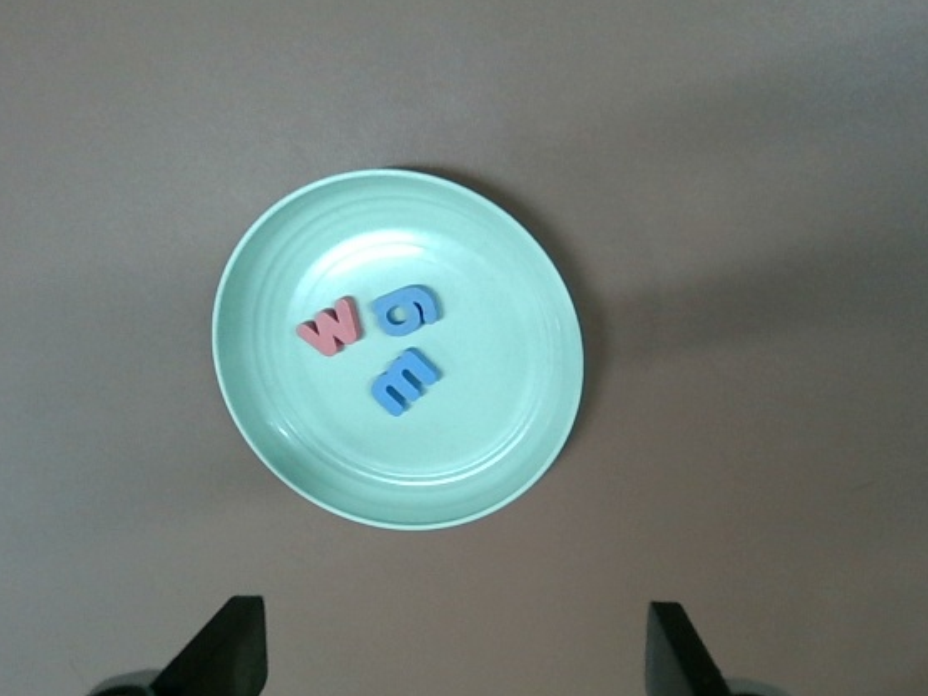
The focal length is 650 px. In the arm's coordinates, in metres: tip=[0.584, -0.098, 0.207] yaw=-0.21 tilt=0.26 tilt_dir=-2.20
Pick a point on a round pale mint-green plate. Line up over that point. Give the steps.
Round pale mint-green plate: pixel (365, 235)
Spot straight below the gripper: (519, 383)
Gap right in the image ≈ -0.079 m
Gap up in the image ≈ 0.080 m
Image right, in the arm's axes = (cos(yaw), sin(yaw)) = (cos(-0.21), sin(-0.21)) = (0.978, -0.208)
Image up, in the arm's axes = (-sin(yaw), cos(yaw)) = (0.208, 0.978)
Move = gap right · image right + gap up · image up = -0.079 · (0.978, -0.208) + 0.080 · (0.208, 0.978) = (-0.061, 0.095) m
Target = tip + move = (0.584, -0.098) + (-0.061, 0.095) = (0.523, -0.003) m
Length of the move = √((-0.061)² + 0.095²) = 0.113 m
Lined up already (within 0.02 m)? 0.113 ≥ 0.02, so no
